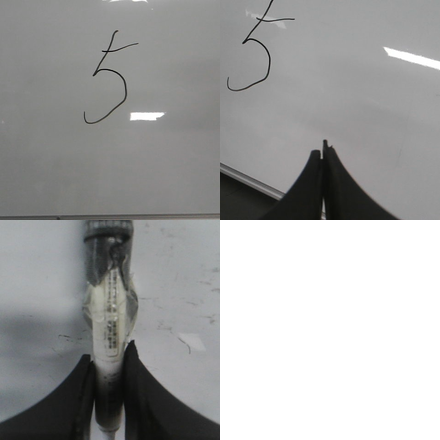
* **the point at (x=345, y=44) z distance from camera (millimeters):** 334
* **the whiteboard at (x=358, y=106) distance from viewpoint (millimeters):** 340
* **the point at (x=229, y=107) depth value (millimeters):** 408
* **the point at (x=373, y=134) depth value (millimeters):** 339
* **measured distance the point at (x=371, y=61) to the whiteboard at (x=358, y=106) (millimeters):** 68
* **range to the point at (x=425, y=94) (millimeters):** 314
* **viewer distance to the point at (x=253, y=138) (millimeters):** 404
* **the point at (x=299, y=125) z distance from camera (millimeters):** 372
